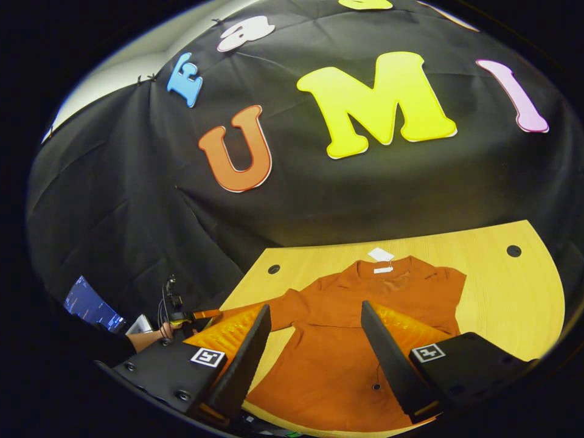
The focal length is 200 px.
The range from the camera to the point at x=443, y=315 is 0.17 metres.
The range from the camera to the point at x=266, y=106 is 0.33 metres.
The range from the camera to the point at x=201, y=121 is 0.42 metres.
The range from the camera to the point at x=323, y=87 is 0.26 metres.
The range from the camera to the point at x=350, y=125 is 0.28 metres.
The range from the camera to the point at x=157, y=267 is 0.86 metres.
